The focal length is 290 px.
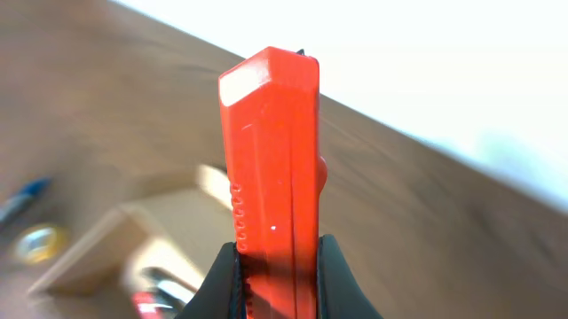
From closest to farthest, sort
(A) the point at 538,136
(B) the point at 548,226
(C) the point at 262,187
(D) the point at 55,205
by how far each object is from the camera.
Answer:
(C) the point at 262,187, (A) the point at 538,136, (B) the point at 548,226, (D) the point at 55,205

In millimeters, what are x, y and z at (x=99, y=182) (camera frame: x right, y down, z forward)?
(-331, 44, 522)

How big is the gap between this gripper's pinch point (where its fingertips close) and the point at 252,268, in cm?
1.0

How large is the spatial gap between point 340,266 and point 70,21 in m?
1.021

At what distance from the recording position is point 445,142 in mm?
425

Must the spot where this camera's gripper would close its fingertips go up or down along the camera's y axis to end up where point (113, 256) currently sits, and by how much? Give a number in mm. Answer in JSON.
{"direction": "down", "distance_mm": 103}

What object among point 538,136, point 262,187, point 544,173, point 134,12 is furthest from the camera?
point 134,12

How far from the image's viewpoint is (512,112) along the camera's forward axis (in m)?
0.326

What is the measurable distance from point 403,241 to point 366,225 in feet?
0.184

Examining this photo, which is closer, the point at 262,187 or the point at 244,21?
the point at 262,187

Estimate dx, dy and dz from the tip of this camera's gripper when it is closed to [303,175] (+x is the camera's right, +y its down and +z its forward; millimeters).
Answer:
(6, -30, -15)

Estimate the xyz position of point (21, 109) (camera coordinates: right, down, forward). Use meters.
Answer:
(-0.575, -0.108, 0.632)

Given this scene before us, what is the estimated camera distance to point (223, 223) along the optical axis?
45.9 centimetres

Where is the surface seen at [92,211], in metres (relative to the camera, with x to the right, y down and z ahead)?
(-0.325, 0.092, 0.493)

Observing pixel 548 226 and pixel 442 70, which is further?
pixel 548 226

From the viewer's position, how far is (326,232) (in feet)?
1.451

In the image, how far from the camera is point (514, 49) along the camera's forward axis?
278 millimetres

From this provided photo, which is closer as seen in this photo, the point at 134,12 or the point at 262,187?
the point at 262,187

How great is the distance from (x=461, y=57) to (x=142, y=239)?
1.579 feet

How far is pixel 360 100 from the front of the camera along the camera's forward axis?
0.467m

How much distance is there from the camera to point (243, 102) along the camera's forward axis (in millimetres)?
74

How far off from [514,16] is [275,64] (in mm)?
304

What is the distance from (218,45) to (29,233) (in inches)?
20.08

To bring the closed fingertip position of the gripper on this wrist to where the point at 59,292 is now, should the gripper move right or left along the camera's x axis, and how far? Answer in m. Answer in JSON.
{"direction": "left", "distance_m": 0.283}

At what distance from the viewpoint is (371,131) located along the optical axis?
0.526 metres

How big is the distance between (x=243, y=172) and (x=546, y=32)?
327 mm

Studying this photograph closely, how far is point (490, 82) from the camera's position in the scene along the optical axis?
31.6 cm
